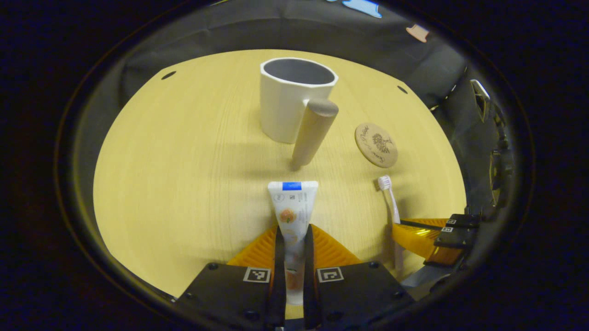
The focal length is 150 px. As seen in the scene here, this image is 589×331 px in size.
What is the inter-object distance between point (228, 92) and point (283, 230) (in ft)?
0.920

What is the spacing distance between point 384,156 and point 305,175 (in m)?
0.159

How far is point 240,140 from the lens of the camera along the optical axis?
194 mm

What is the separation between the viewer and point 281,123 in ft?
0.516

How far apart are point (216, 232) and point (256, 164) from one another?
0.109m

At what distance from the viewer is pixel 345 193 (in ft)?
0.613

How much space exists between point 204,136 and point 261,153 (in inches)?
3.84

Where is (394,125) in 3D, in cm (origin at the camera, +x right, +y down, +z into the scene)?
(24.1, -12.0, 27.9)

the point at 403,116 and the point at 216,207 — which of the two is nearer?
the point at 216,207

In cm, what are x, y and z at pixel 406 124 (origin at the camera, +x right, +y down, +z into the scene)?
(30.3, -13.8, 29.6)

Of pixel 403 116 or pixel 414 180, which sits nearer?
pixel 414 180

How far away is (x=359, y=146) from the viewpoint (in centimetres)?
22.7

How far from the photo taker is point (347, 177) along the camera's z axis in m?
0.197

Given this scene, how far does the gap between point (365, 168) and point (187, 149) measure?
272 mm

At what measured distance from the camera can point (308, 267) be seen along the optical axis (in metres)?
0.074

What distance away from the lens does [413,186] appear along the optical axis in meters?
0.220

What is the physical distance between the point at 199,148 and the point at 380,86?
0.536 metres

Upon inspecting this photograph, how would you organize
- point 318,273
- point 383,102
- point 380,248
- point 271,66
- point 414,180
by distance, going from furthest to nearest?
point 383,102 > point 414,180 > point 380,248 > point 271,66 > point 318,273

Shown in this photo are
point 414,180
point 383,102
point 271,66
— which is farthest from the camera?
point 383,102

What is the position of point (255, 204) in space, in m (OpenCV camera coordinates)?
(-0.045, 0.046, 0.161)

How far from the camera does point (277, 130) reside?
0.173m

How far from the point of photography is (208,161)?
175 millimetres

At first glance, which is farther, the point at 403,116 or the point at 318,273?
the point at 403,116
